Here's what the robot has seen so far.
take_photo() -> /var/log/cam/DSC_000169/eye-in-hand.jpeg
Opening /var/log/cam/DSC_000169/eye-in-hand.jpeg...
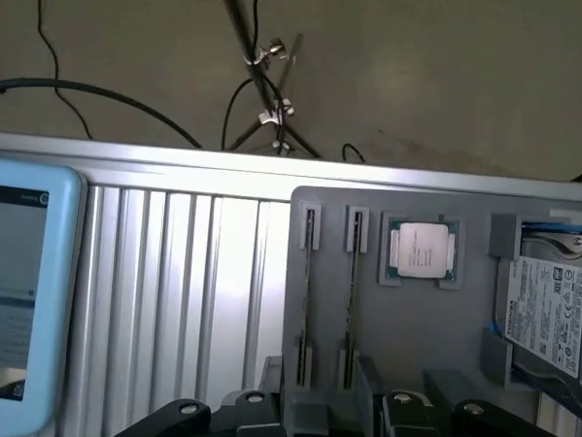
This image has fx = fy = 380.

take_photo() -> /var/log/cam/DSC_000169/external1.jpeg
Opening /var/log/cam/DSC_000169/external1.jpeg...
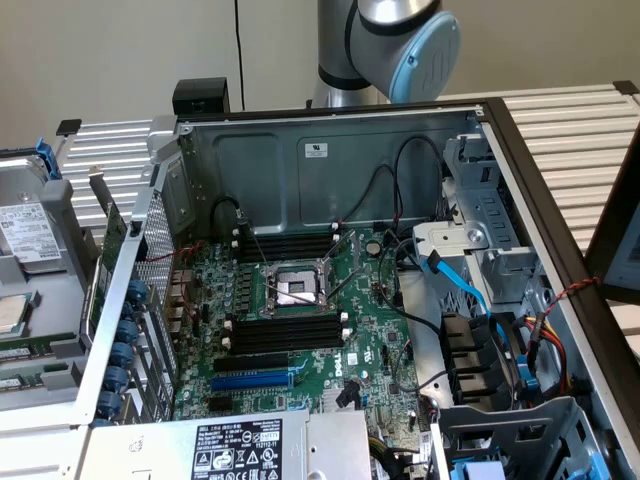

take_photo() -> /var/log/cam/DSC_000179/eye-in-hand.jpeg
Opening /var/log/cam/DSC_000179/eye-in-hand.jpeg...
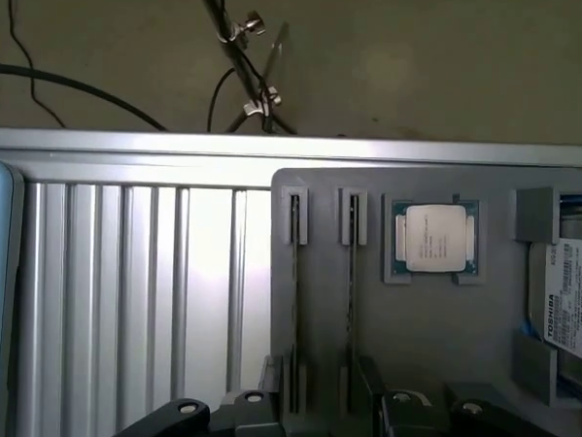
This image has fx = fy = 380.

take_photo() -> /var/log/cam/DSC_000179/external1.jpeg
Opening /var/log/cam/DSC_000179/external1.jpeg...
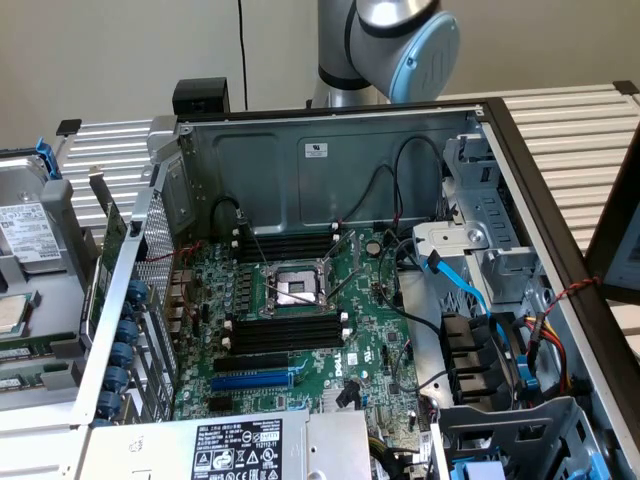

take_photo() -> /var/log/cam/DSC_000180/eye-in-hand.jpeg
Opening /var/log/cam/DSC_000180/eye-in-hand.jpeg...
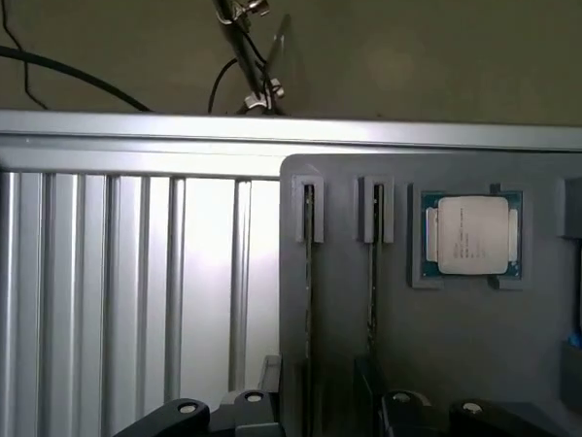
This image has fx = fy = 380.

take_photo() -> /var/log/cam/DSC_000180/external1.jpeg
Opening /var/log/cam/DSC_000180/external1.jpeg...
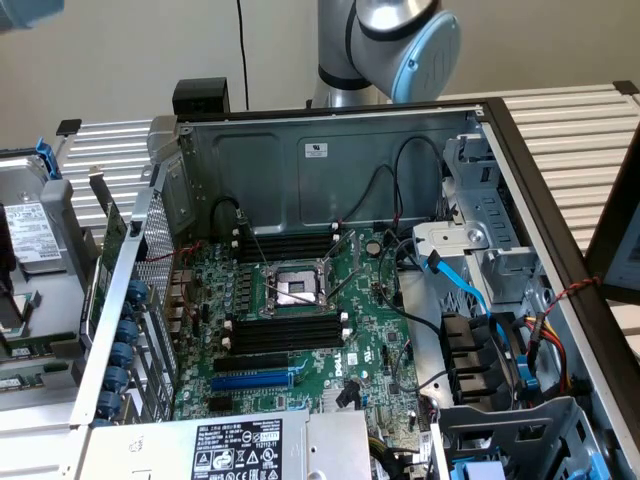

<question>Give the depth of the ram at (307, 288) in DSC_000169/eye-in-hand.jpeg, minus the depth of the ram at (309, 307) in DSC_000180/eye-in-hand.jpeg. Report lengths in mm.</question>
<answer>81</answer>
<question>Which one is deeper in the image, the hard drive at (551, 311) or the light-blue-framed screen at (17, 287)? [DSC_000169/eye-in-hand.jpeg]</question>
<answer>light-blue-framed screen</answer>
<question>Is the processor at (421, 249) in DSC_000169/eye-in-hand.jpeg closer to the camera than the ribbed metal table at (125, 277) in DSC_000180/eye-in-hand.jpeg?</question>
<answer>nope</answer>
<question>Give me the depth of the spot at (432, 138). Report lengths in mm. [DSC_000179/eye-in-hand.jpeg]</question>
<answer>1116</answer>
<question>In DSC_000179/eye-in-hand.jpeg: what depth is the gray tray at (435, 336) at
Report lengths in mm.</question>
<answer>252</answer>
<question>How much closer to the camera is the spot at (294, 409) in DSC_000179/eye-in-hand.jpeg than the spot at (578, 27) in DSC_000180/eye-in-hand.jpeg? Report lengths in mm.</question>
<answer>843</answer>
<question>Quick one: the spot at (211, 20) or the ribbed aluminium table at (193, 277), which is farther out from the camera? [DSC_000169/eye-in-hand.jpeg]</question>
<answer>spot at (211, 20)</answer>
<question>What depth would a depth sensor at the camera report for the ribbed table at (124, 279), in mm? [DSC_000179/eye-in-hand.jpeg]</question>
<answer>270</answer>
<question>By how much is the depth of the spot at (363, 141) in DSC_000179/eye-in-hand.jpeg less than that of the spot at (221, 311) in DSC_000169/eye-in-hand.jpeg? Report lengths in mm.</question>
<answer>63</answer>
